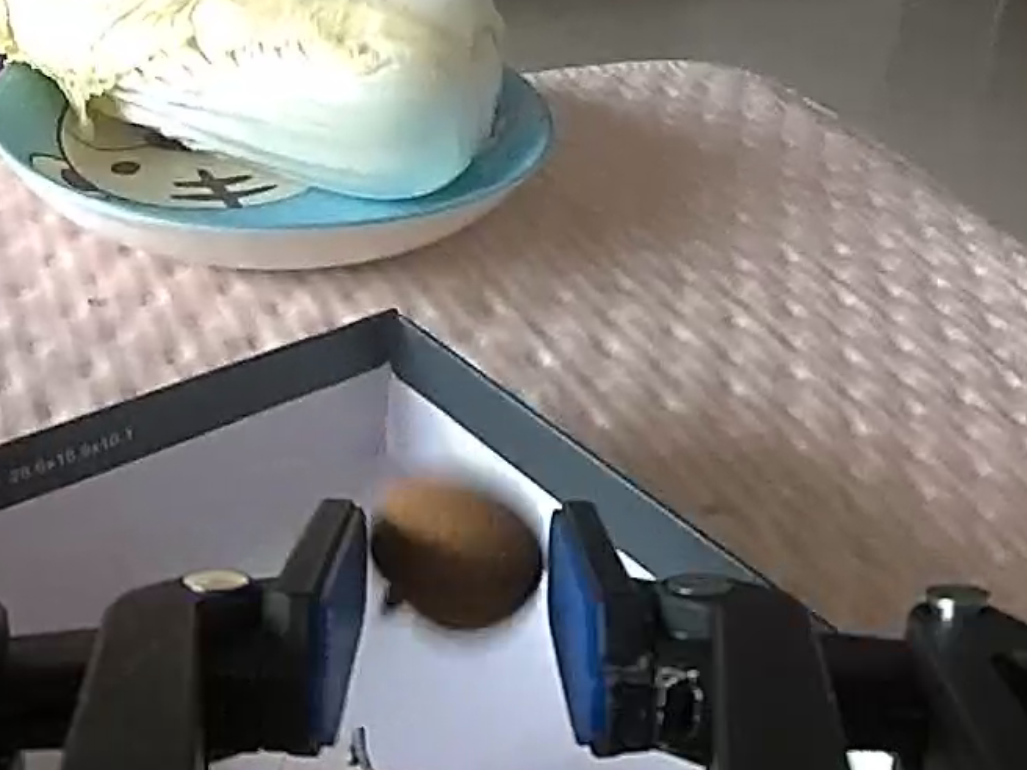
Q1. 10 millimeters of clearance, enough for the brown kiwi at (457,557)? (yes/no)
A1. no

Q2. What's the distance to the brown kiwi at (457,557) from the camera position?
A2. 147 millimeters

